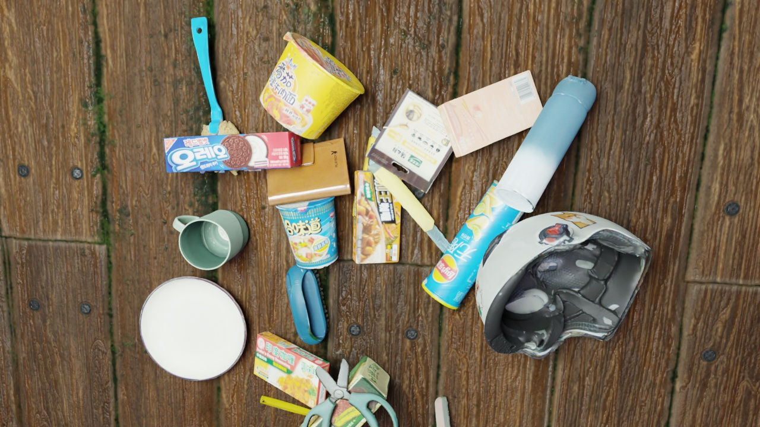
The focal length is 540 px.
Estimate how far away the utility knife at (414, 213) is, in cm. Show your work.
Edges: (372, 163), (449, 245)
True size across the view: about 18.5 cm
Size in pixels = sqrt((449 - 372)^2 + (245 - 163)^2) = 112 px
Depth = focal length * true size / size in pixels = 540 * 18.5 / 112 = 89.2 cm
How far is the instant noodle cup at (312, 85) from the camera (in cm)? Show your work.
Edges: (285, 34), (358, 96)
True size across the view: about 14.7 cm
Size in pixels = sqrt((358 - 285)^2 + (96 - 34)^2) = 96 px
Depth = focal length * true size / size in pixels = 540 * 14.7 / 96 = 82.7 cm
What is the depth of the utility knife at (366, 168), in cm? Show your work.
Edges: (376, 127), (352, 214)
True size across the view: about 15.0 cm
Size in pixels = sqrt((376 - 352)^2 + (214 - 127)^2) = 90 px
Depth = focal length * true size / size in pixels = 540 * 15.0 / 90 = 90.0 cm
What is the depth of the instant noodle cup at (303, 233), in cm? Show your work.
Edges: (306, 201), (307, 269)
True size across the view: about 11.2 cm
Size in pixels = sqrt((307 - 306)^2 + (269 - 201)^2) = 68 px
Depth = focal length * true size / size in pixels = 540 * 11.2 / 68 = 88.9 cm
